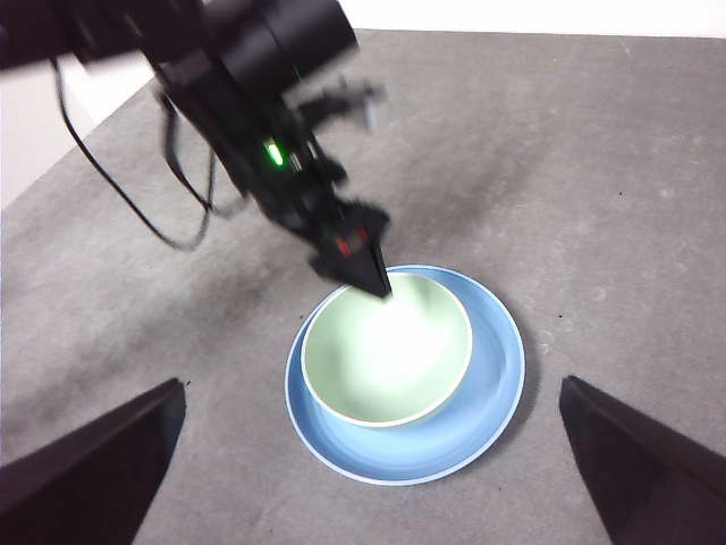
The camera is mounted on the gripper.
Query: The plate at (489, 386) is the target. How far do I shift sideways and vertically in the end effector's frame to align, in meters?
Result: Right by 0.096 meters; down by 0.169 meters
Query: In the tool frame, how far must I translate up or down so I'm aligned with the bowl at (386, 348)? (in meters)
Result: Down by 0.154 meters
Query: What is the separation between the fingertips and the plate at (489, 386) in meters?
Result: 0.319 meters
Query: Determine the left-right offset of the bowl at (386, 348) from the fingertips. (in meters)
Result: Right by 0.012 meters
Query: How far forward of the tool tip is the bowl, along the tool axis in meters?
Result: 0.290 meters
